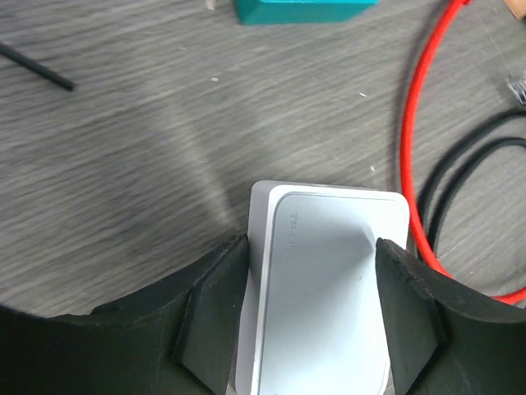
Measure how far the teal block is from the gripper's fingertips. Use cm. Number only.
9.4
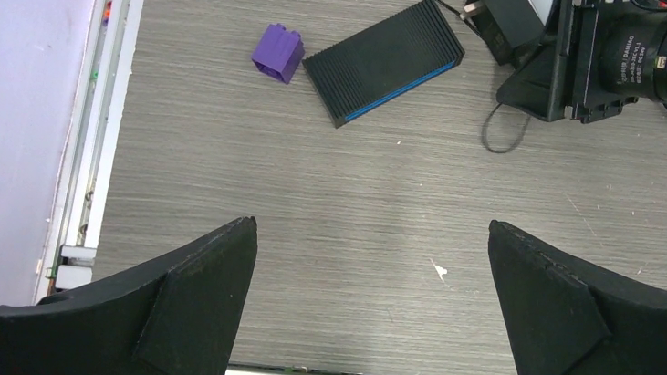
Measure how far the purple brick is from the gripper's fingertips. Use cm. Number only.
25.9
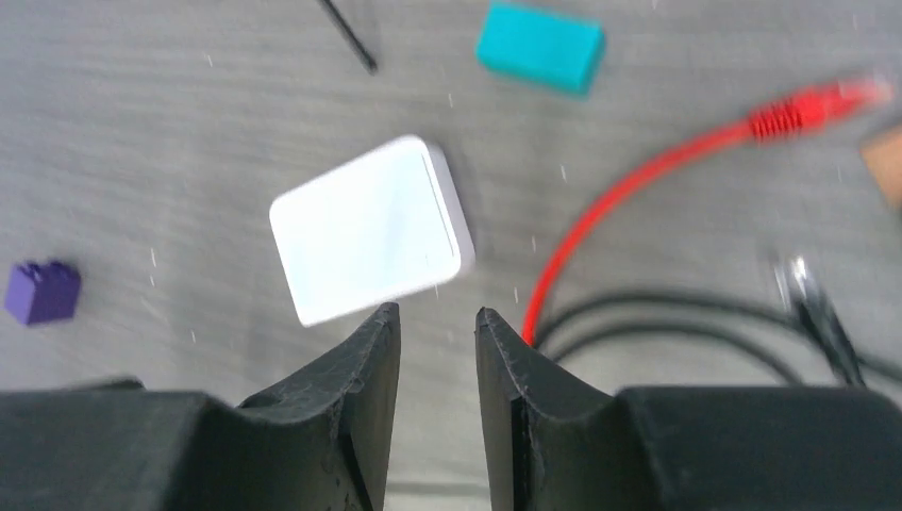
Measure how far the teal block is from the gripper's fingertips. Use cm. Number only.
12.2
